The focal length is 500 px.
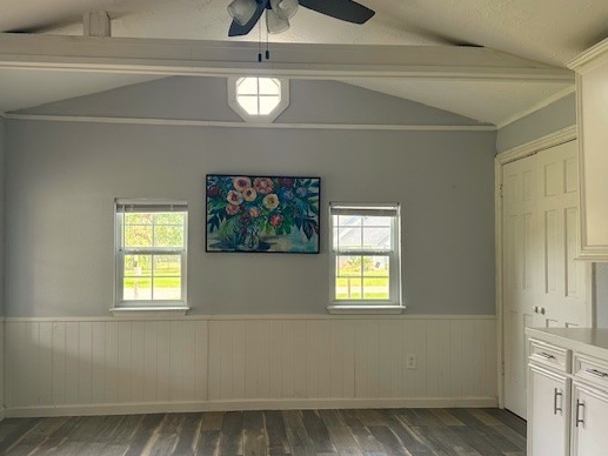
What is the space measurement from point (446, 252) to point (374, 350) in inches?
43.0

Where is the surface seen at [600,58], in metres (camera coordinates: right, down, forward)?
(1.56, -0.89, 2.73)

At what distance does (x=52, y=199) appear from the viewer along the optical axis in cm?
417

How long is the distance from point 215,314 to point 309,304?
82 cm

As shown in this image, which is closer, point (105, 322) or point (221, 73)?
point (221, 73)

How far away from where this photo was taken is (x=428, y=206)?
4521 mm

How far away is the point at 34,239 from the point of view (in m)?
4.13

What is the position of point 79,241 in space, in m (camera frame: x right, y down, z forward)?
(-1.91, 0.12, 4.18)

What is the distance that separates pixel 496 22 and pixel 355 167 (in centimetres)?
175

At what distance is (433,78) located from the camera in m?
3.27

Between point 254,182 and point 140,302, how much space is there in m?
1.44

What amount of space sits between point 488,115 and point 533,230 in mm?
1082

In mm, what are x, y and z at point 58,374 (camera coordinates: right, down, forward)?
(-2072, 1234, 4095)

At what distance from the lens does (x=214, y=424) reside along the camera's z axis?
12.8 feet

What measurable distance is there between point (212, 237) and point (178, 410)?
59.4 inches

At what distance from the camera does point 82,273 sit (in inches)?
164

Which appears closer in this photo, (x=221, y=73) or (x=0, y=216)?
(x=221, y=73)

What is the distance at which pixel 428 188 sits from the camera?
4532 millimetres

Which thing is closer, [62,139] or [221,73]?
[221,73]

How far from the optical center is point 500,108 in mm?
4211

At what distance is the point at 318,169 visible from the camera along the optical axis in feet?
14.5
